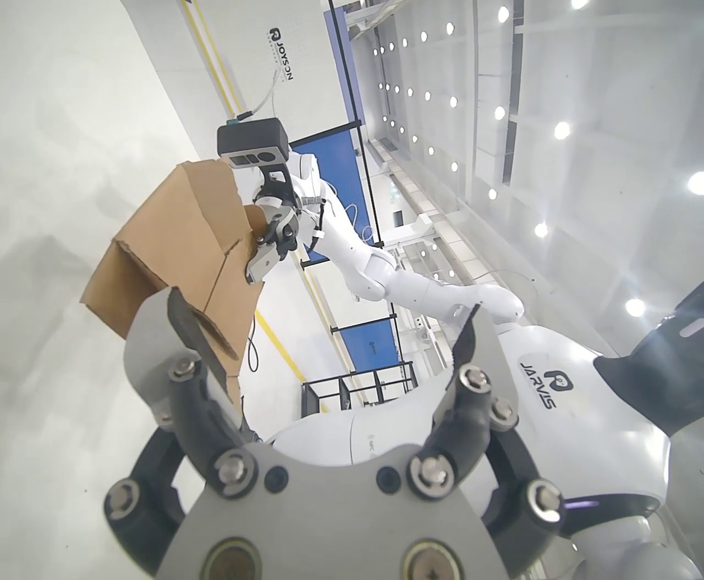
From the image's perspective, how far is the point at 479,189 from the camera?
5.092 meters

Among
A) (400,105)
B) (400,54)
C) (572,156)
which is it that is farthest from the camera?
(400,105)

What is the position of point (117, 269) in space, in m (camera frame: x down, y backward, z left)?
(-0.013, -0.128, 0.110)

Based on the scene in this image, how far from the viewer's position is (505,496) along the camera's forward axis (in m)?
0.064

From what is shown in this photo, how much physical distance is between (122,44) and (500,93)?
5293 millimetres

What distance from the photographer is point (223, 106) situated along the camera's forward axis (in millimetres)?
2300

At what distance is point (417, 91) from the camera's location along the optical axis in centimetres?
571.8

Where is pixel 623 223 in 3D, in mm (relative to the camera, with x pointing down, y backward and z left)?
(-793, -2704, -3205)

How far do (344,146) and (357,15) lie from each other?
3.583m

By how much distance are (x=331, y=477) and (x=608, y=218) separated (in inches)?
170.48

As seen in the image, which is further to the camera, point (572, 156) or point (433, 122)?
point (433, 122)

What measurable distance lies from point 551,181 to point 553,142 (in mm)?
502

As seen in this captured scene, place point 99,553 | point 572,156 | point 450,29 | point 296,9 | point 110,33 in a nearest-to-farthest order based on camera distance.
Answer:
point 99,553, point 110,33, point 296,9, point 572,156, point 450,29

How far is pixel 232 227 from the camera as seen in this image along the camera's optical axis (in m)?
0.220

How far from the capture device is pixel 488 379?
0.083 metres

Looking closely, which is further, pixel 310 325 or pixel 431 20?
pixel 431 20

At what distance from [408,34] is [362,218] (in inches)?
195.86

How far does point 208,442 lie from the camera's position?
0.064 m

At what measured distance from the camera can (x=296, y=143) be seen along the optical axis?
9.001 feet

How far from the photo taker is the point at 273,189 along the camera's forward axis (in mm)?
352

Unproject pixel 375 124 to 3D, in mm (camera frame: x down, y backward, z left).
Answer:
(-4396, -6689, -1006)

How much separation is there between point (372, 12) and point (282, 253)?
6426 millimetres

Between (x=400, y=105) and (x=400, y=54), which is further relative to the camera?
(x=400, y=105)
